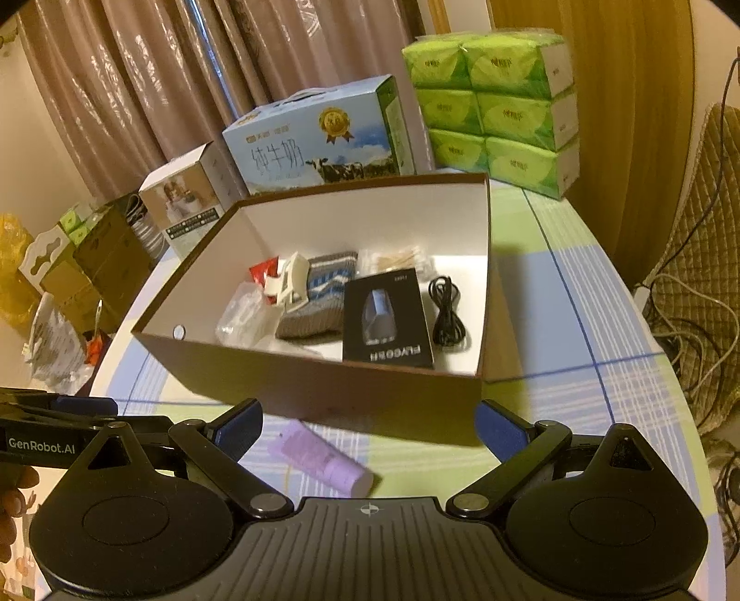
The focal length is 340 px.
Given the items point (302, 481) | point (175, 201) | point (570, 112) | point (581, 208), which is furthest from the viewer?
point (581, 208)

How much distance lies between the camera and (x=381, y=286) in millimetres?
355

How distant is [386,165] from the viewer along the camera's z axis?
47.3cm

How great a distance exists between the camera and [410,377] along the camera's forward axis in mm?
199

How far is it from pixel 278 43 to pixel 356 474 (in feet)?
4.71

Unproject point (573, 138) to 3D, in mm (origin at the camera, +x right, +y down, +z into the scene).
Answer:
(311, -276, 408)

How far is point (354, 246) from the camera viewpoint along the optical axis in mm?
456

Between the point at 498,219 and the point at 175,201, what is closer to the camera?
the point at 498,219

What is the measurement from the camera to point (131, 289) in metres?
1.13

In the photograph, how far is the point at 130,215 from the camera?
1215mm

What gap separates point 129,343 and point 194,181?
0.30m

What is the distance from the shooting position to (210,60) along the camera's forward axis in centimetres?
97.9

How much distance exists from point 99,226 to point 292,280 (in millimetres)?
1140

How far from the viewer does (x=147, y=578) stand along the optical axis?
0.03 m

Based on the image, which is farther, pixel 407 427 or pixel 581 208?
pixel 581 208

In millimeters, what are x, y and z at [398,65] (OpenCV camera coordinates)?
(114, -989, 1078)

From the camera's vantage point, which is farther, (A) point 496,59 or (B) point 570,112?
(B) point 570,112

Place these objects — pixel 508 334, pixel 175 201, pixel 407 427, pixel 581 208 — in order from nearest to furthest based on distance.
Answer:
pixel 407 427, pixel 508 334, pixel 175 201, pixel 581 208

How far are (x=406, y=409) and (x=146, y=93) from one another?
1653mm

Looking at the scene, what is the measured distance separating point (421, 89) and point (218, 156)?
15.25 inches

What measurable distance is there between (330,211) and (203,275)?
18.1cm

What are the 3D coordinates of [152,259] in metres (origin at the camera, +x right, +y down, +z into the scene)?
(-0.980, -0.273, 1.332)

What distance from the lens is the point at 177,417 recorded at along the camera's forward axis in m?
0.37
